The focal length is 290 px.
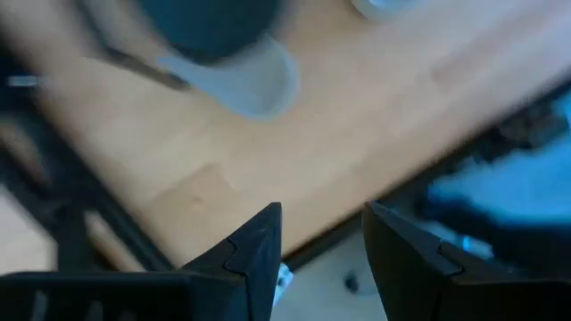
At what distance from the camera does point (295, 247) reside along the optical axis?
353mm

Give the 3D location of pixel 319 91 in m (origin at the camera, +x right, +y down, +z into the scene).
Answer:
(0.035, -0.079, 0.317)

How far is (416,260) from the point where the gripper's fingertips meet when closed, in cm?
4.6

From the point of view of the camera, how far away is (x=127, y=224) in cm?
30.7

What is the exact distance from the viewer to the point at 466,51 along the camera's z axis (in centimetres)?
33.1

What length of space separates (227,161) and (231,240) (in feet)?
0.832

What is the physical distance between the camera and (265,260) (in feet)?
0.256

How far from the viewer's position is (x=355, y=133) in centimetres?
33.3

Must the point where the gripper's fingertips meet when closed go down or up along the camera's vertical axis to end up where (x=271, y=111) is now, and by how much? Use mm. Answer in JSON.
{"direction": "up", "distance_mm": 75}

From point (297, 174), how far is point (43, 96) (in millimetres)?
270

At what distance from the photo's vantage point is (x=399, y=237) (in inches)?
3.02

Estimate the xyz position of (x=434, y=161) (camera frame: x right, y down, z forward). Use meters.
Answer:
(0.180, -0.002, 0.354)

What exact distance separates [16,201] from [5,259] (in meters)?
0.073

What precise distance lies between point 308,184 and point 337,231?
7.1 cm

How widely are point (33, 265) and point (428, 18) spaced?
0.512 meters

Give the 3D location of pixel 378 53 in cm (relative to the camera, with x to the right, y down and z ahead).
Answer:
(10.0, -12.1, 31.7)

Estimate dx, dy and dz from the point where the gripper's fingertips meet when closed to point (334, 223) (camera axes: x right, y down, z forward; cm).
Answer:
(4.6, 5.4, 24.4)

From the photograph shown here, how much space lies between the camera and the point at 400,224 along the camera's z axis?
84mm

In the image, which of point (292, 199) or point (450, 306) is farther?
point (292, 199)

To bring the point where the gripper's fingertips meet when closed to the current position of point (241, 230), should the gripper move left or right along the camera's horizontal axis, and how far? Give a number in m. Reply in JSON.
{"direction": "left", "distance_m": 0.023}

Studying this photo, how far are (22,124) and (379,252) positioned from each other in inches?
13.58

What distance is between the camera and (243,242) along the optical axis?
75 millimetres

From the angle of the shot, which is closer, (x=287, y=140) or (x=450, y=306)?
(x=450, y=306)

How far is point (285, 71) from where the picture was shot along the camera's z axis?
12.12 inches

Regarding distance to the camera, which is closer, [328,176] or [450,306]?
[450,306]
